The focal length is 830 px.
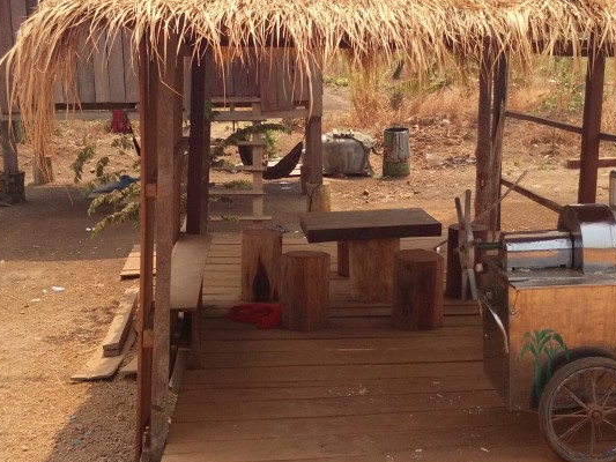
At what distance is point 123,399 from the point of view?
19.1 feet

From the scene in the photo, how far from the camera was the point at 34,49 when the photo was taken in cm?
373

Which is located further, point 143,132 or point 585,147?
point 585,147

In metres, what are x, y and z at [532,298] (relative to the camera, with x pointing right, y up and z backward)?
(1.07, -0.32, -3.91)

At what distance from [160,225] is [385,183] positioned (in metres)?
9.54

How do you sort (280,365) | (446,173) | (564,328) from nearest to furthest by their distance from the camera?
1. (564,328)
2. (280,365)
3. (446,173)

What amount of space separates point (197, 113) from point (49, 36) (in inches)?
122

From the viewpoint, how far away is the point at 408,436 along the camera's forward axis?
14.5ft

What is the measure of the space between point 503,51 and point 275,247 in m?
2.79

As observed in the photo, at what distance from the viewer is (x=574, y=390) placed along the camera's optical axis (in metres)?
4.06

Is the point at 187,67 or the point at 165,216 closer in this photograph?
the point at 165,216

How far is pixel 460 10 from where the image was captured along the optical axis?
3.98 meters

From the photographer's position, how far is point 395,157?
45.3ft

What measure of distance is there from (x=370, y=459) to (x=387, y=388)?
0.86 metres

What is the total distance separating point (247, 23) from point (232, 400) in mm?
2196

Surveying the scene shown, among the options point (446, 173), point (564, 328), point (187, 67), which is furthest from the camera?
point (446, 173)

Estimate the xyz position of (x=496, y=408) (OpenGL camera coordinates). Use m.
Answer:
(1.08, -1.01, -4.71)

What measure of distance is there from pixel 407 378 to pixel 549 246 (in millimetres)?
1471

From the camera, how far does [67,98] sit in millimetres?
3868

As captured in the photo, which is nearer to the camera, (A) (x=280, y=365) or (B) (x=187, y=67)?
(A) (x=280, y=365)

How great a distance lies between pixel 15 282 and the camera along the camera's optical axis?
8674 millimetres

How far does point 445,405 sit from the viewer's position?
4.74m

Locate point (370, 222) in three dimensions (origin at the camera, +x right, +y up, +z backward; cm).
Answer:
(49, 7, -647)
